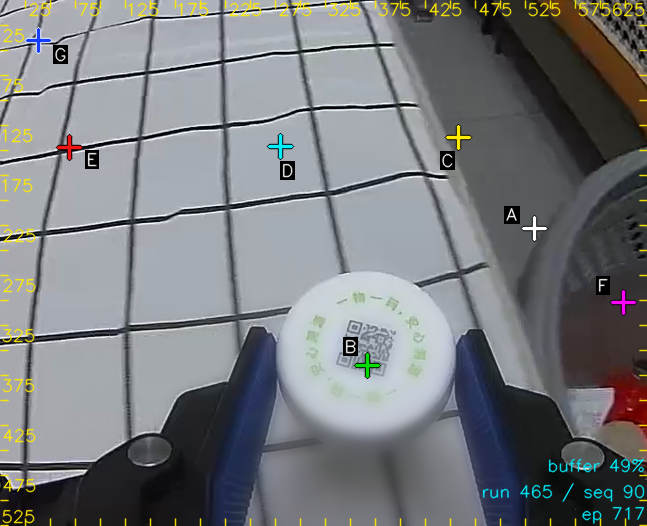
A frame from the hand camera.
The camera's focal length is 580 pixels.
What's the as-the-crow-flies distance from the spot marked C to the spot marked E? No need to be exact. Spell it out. one hundred thirteen centimetres
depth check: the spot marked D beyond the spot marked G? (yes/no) no
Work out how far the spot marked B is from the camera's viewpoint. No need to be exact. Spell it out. twelve centimetres
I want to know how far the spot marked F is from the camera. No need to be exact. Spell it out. thirty-five centimetres
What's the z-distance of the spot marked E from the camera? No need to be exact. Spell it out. twenty-four centimetres
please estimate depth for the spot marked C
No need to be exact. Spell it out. one hundred twenty-six centimetres
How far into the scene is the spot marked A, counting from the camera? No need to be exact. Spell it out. one hundred eleven centimetres
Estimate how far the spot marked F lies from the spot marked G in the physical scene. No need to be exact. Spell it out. forty-one centimetres
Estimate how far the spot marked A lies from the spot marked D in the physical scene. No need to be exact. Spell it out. ninety-eight centimetres
